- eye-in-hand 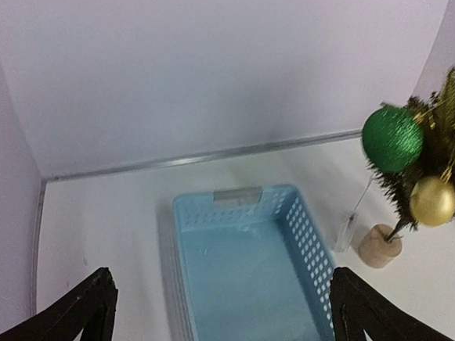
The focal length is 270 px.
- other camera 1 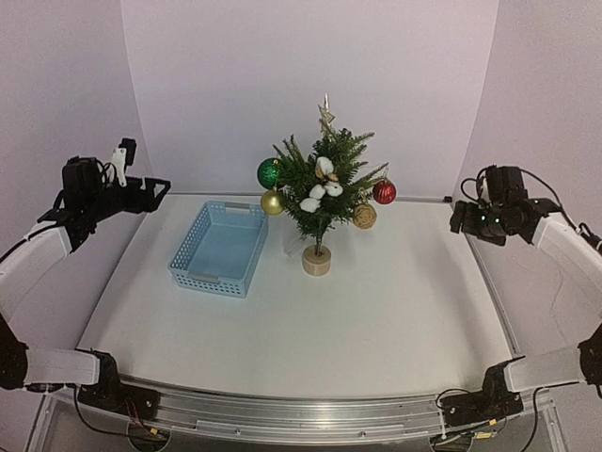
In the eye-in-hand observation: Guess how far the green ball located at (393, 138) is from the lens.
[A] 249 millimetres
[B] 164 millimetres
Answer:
A
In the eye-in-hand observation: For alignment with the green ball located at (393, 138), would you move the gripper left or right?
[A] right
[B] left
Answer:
A
